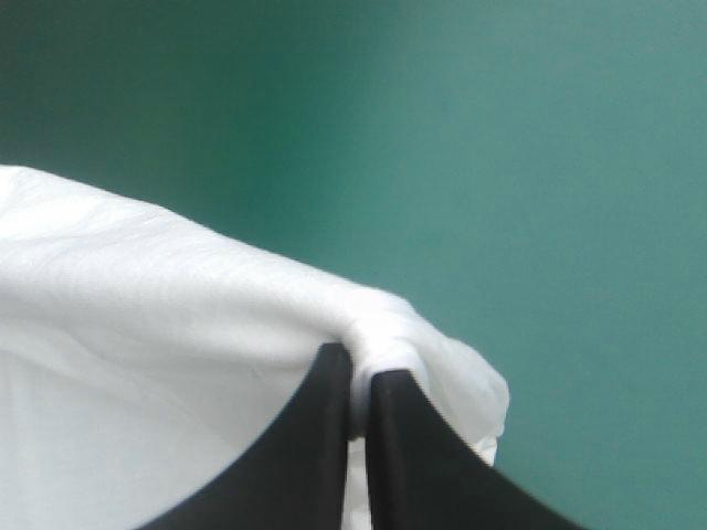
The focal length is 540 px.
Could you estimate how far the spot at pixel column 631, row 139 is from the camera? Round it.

35 cm

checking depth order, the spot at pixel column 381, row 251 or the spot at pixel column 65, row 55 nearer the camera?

the spot at pixel column 381, row 251

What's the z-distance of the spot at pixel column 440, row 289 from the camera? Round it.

33 cm

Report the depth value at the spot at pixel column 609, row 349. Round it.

31 cm

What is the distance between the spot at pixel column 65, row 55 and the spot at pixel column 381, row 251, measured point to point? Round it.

28 cm

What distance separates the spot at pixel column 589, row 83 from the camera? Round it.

36 cm

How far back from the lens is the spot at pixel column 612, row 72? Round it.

37 cm

